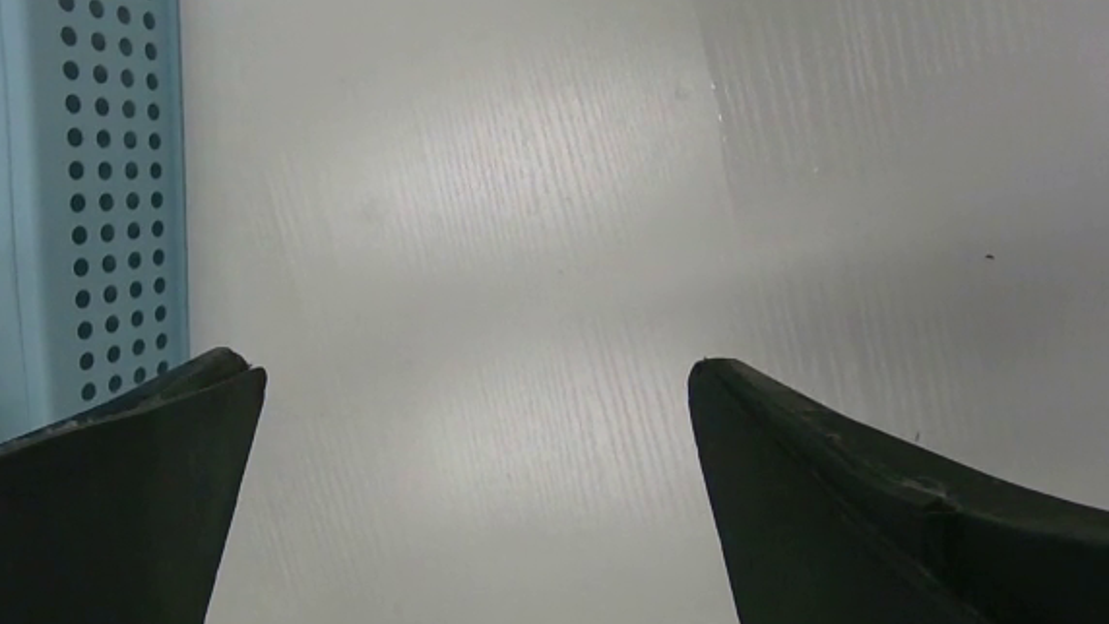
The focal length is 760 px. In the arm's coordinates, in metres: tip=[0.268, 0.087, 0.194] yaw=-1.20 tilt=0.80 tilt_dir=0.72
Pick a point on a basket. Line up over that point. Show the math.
Basket: pixel (30, 237)
Going straight down, the gripper lands at: (624, 266)
Error right in the picture ~ -0.244 m
Error up in the picture ~ 0.011 m
Picture right, in the arm's axes = (cos(yaw), sin(yaw)) = (cos(-1.20), sin(-1.20)) = (0.362, -0.932)
Picture up, in the arm's axes = (-sin(yaw), cos(yaw)) = (0.932, 0.362)
Move = error right * picture right + error up * picture up = -0.244 * (0.362, -0.932) + 0.011 * (0.932, 0.362) = (-0.078, 0.231) m
Goal = tip + move = (0.268, 0.087) + (-0.078, 0.231) = (0.190, 0.318) m
Distance to move = sqrt((-0.078)**2 + 0.231**2) = 0.244 m
Lined up to begin with (within 0.02 m)? 0.244 >= 0.02, so no
